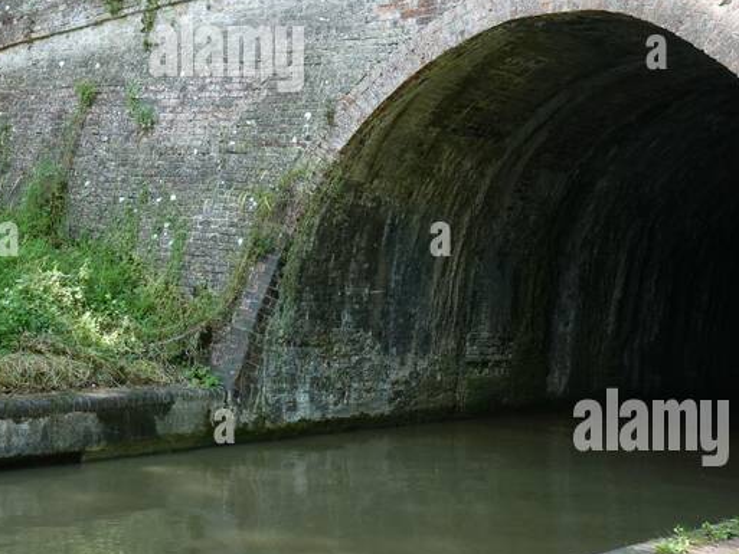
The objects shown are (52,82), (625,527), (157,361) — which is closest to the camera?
(625,527)

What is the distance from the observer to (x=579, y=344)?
13.3 m

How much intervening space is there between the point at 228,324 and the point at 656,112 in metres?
4.57

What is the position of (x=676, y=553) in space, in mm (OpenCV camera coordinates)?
(1296, 1166, 5590)

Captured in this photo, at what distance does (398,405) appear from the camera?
11.3 meters

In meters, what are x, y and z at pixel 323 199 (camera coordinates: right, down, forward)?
(-0.38, -0.63, 9.78)

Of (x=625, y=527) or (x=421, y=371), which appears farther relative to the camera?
(x=421, y=371)

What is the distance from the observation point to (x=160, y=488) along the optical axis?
27.6 feet

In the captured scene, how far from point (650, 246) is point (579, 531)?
6.01 m

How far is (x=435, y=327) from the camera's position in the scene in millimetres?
11493

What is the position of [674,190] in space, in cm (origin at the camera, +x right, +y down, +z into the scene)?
(318, -94, 1316)

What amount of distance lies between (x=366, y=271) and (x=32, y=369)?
10.2 feet

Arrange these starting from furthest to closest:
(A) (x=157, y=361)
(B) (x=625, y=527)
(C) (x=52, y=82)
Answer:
(C) (x=52, y=82) > (A) (x=157, y=361) > (B) (x=625, y=527)

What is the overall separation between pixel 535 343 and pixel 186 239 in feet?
13.1

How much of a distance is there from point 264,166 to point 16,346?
2563 mm

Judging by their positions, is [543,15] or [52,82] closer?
[543,15]

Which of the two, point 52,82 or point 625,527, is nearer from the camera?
point 625,527

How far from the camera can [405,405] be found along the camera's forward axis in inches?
448

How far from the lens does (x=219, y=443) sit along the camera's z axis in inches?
389

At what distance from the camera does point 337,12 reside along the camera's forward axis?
9.69 m

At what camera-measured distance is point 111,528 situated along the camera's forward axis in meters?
7.30

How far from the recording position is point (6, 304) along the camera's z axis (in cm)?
922

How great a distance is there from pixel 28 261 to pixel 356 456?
10.7ft
